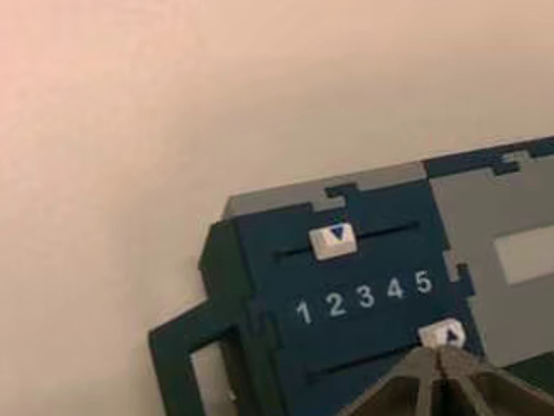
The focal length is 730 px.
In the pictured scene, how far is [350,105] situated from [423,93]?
52mm

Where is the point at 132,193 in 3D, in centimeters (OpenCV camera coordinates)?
(-7.7, -0.7, 42.1)

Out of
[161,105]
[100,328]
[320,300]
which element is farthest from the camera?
[161,105]

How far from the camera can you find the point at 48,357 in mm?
386

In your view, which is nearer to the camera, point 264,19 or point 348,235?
point 348,235

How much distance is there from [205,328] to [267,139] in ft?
0.498

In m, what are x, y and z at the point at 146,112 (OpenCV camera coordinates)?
(-0.072, -0.054, 0.438)

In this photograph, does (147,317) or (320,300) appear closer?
(320,300)

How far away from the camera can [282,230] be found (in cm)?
33.8

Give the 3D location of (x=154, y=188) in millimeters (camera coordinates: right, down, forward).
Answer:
(-66, -10, 424)

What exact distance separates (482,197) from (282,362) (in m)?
0.133

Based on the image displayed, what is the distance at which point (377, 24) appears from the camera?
48.6cm

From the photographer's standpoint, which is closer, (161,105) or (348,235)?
(348,235)

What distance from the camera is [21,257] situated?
1.310 ft

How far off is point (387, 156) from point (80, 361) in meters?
0.213

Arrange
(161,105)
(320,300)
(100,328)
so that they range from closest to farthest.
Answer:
(320,300) → (100,328) → (161,105)

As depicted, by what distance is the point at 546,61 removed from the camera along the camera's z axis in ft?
1.645

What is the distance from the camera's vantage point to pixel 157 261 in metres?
0.411

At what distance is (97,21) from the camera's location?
0.450 m

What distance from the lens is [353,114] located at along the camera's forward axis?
0.461 metres

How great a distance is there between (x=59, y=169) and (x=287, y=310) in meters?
0.165

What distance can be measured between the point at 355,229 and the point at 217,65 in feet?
0.533

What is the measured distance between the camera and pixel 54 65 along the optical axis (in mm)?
437
